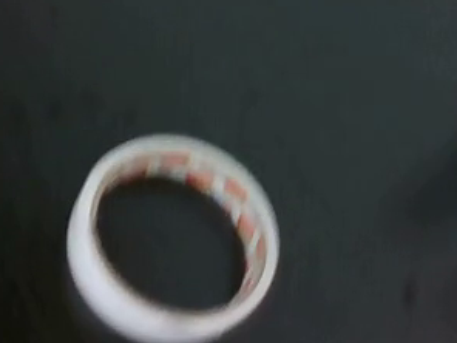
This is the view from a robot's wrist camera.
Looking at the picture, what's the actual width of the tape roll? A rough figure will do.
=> 9 centimetres
